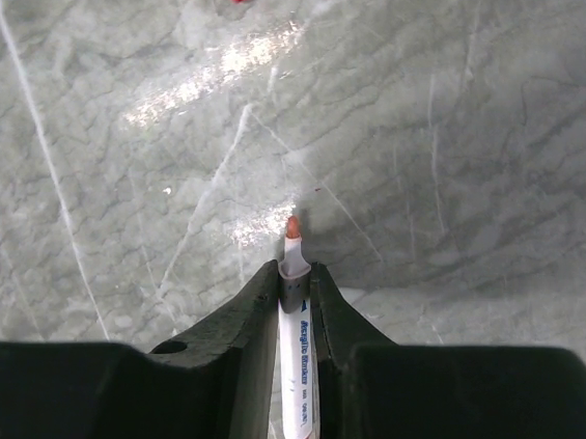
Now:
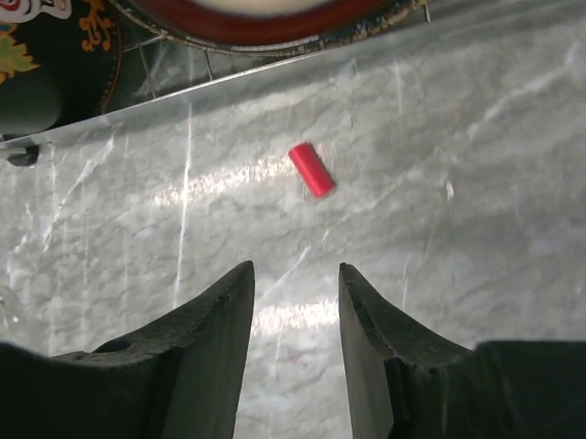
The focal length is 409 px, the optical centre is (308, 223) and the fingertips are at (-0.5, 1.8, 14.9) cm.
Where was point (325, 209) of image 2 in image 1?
[260, 23]
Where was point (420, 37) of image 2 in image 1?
out of view
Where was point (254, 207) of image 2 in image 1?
[136, 53]
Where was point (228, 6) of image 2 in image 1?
out of view
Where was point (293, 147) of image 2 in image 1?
out of view
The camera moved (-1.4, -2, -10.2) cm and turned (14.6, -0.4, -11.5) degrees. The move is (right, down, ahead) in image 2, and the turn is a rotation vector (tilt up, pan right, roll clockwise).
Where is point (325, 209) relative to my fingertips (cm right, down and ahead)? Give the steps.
Same point in image 1: (260, 23)
Lens distortion: small
Corrected for the turn = (260, 23) rotated by (-14.6, 0.4, 11.5) degrees = (294, 135)
Disparity in y = 135 - 209 = -74 px
Pixels from centre = 135 - 223 = -88 px
Depth = (focal length · move down - pixels from centre · move ahead) / disparity = (409 · (-2) - (-88) · (-10.2)) / (-74) = (-818 - 897.6) / (-74) = -1715.6 / (-74) = 23.2 cm
Right of the camera = (x - centre x) · depth / focal length = (325 - 308) · 23.2 / 409 = 1.0 cm
Down from the camera = (y - centre y) · depth / focal length = (209 - 223) · 23.2 / 409 = -0.8 cm
Offset = (right, down, depth) - fingertips = (1.0, -0.8, 23.2) - (-0.5, 1.8, 14.9) = (1.5, -2.6, 8.3) cm
Would closing now pinch that exact spot? no
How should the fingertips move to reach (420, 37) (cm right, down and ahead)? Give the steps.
Same point in image 1: out of view, so can't triangulate
Estimated depth ≈ 20.4 cm
Right of the camera = (x - centre x) · depth / focal length = (420 - 308) · 20.4 / 409 = 5.6 cm
Down from the camera = (y - centre y) · depth / focal length = (37 - 223) · 20.4 / 409 = -9.3 cm
Offset = (right, down, depth) - fingertips = (5.6, -9.3, 20.4) - (-0.5, 1.8, 14.9) = (6.1, -11.1, 5.5) cm
Would closing now pinch that exact spot? no
